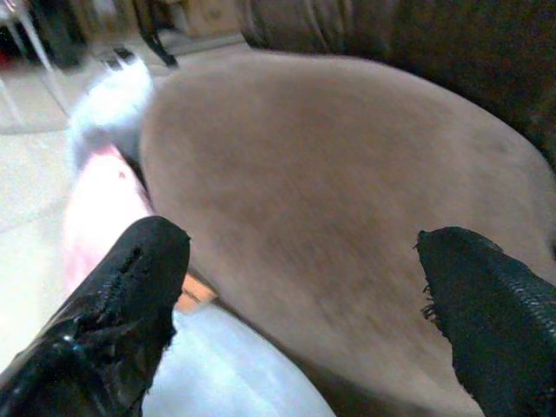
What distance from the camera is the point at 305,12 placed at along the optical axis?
669mm

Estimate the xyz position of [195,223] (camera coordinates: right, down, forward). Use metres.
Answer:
(-0.084, 0.019, 0.352)

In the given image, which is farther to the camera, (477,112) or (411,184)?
(477,112)

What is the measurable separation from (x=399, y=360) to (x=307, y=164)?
20.6cm

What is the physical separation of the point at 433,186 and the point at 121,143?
45.7 cm

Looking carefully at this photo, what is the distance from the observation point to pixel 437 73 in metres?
0.602

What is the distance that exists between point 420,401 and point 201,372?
0.518 ft

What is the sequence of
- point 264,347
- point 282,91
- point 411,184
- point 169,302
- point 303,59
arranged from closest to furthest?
point 169,302 → point 264,347 → point 411,184 → point 282,91 → point 303,59

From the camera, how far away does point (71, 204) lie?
1.604 ft

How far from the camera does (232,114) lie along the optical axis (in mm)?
457

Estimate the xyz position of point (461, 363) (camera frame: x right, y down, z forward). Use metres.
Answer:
(0.042, 0.036, 0.080)

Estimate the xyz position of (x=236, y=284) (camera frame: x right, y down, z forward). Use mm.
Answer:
(-36, 69, 306)

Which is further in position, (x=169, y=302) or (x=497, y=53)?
(x=497, y=53)

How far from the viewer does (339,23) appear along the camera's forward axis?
0.678 m

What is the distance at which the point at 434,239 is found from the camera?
9.9 centimetres

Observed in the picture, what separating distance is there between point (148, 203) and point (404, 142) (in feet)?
1.039

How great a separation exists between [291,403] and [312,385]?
0.043m

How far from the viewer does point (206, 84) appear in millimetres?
531

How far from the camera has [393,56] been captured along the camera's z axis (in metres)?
0.667

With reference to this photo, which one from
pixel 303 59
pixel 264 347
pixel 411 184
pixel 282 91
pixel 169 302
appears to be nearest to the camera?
pixel 169 302

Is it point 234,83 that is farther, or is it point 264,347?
point 234,83

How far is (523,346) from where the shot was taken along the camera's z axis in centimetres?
6.2

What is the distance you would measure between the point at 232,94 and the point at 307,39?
0.967ft
